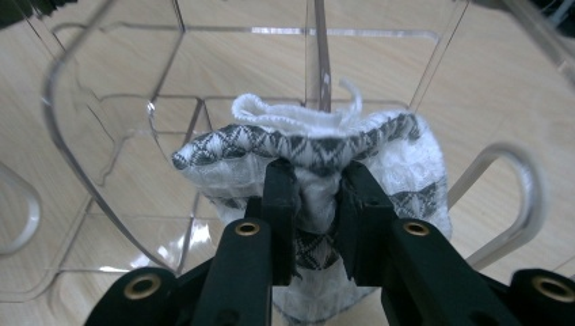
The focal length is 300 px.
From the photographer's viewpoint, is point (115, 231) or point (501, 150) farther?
point (501, 150)

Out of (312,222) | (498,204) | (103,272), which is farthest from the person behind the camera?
(498,204)

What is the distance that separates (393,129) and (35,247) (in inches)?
9.45

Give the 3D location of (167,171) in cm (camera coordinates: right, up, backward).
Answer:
(-9.6, -0.7, -23.6)

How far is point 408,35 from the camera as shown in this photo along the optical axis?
35.1 cm

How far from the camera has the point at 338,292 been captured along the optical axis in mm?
93

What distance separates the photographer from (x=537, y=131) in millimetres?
265

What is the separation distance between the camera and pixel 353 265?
2.96 inches

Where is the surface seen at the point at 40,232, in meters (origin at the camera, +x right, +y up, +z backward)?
(-0.174, -0.049, -0.205)

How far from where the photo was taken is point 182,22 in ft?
1.188

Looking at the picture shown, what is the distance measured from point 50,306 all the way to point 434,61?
39.3 centimetres

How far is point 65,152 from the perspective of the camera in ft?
0.806

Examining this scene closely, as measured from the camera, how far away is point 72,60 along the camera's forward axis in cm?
31.6

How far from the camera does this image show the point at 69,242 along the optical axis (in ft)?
0.662

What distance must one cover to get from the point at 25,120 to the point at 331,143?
311 millimetres

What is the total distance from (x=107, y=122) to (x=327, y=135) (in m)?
0.250

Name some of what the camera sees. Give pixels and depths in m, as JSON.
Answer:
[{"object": "patterned cloth", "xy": [319, 152], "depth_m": 0.086}]

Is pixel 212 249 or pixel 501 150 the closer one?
pixel 212 249
